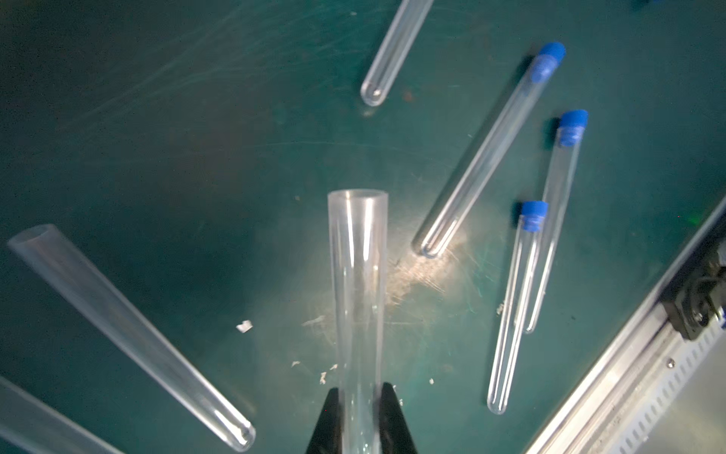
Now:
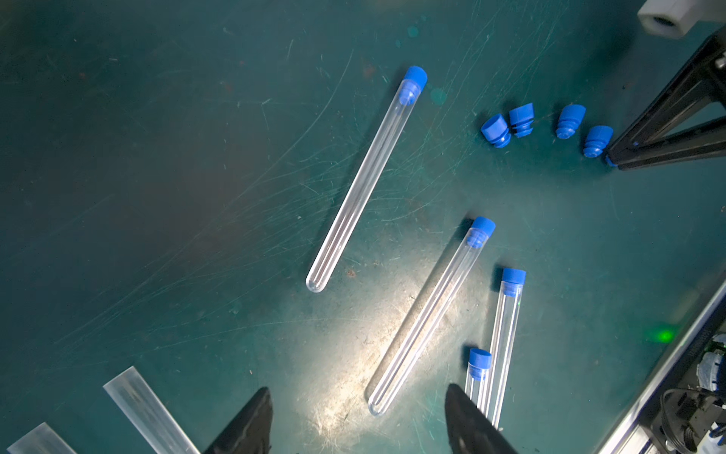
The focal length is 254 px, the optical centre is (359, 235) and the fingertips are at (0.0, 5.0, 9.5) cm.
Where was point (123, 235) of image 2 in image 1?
out of view
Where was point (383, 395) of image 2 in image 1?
[435, 242]
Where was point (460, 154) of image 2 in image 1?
out of view
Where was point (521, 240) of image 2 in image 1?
[580, 90]
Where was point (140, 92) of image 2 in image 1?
out of view
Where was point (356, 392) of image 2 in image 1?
[407, 237]
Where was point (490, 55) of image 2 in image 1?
out of view
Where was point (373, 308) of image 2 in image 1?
[429, 142]
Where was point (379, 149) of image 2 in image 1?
out of view
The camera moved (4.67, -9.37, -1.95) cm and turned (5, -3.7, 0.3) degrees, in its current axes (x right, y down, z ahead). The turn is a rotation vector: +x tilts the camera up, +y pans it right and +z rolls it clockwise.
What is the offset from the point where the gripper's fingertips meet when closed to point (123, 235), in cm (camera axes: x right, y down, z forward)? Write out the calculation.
Same point in image 1: out of view, so can't triangulate
Estimated depth ≈ 15.3 cm
Right of the camera = (x − centre x) × depth ÷ focal length = (123 − 359) × 15.3 ÷ 254 = -14.2 cm
Down from the camera = (y − centre y) × depth ÷ focal length = (235 − 235) × 15.3 ÷ 254 = 0.0 cm
Offset = (right, down, depth) − fingertips = (-14.2, 0.0, 15.3) − (0.0, 5.0, 9.5) = (-14.2, -5.0, 5.8) cm
Is that point where the fingertips would close? no
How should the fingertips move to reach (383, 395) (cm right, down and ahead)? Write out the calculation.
Same point in image 1: (435, 242)
Lens distortion: small, but non-square pixels can throw off triangulation
Estimated depth ≈ 19.3 cm
Right of the camera ≈ 1.8 cm
Down from the camera ≈ 11.3 cm
Offset = (right, down, depth) − fingertips = (1.8, 11.3, 19.3) − (0.0, 5.0, 9.5) = (1.8, 6.3, 9.8) cm
Is that point where the fingertips would close? no
